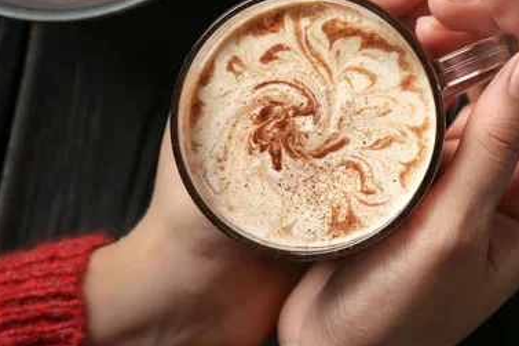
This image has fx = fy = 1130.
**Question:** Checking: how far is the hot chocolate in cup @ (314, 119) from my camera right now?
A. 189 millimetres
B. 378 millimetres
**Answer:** B

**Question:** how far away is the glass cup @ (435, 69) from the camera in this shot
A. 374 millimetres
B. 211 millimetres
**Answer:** A

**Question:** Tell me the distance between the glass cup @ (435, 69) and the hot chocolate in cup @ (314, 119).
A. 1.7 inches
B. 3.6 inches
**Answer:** A

